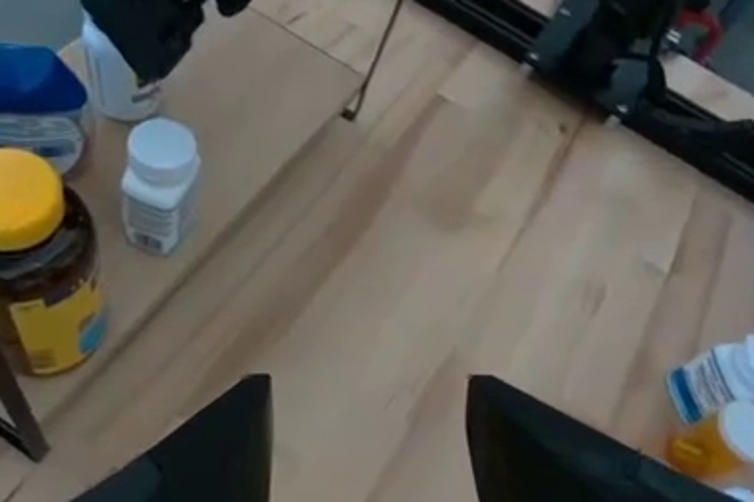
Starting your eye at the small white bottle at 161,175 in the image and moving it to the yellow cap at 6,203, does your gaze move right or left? left
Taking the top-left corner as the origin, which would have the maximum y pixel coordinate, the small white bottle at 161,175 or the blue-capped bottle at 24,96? the small white bottle
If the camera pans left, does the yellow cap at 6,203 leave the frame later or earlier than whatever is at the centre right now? later
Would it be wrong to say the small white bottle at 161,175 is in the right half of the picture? yes
